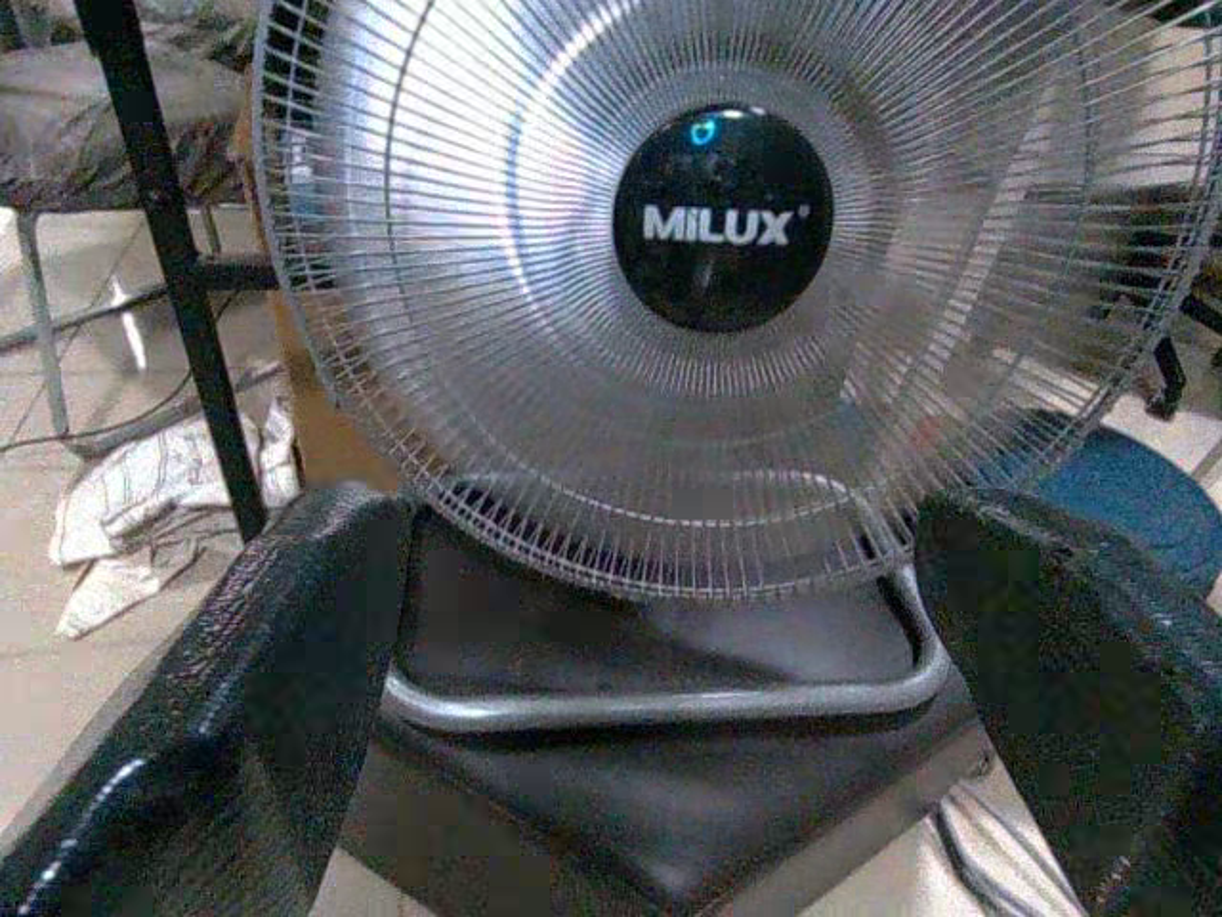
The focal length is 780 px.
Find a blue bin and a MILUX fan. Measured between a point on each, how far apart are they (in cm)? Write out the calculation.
Blue bin: pixel (1127, 497), depth ~ 72.7 cm
MILUX fan: pixel (718, 285), depth ~ 33.4 cm
Difference across the image ~ 45.2 cm
Depth difference = 72.7 - 33.4 = 39.3 cm
Total distance = sqrt(difference across the image**2 + depth difference**2) = sqrt(45.2**2 + 39.3**2) = 59.9 cm
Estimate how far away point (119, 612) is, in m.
0.90
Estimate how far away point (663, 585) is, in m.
0.46
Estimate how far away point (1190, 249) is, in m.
0.33
